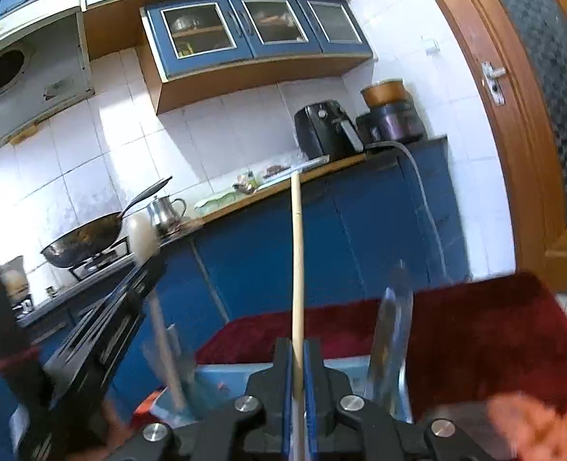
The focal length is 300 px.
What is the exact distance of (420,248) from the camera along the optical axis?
1.173 metres

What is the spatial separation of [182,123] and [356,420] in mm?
1365

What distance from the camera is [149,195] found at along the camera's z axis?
2.866 ft

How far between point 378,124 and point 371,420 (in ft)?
4.622

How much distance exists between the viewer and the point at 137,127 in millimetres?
1136

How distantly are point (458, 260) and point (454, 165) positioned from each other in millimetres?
489

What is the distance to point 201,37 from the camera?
3.163 ft

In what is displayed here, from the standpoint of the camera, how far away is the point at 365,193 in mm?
1026

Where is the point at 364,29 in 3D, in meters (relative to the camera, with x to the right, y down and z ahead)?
(0.425, -1.140, 1.331)

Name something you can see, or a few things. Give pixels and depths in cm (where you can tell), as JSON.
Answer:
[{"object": "chopstick", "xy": [297, 274]}, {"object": "box", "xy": [216, 380], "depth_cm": 22.8}]

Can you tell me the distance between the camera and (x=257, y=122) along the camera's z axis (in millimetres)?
1388

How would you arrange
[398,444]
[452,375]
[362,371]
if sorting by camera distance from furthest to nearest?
[452,375]
[362,371]
[398,444]

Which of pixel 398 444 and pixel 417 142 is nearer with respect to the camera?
pixel 398 444

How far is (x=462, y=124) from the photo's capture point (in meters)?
1.155

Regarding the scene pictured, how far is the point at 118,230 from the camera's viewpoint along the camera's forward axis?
2.861 ft

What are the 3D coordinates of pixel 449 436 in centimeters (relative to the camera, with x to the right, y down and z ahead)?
(4.6, 5.5, 5.7)

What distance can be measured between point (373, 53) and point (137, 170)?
1.327 meters

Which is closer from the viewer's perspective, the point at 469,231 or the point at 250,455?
the point at 250,455
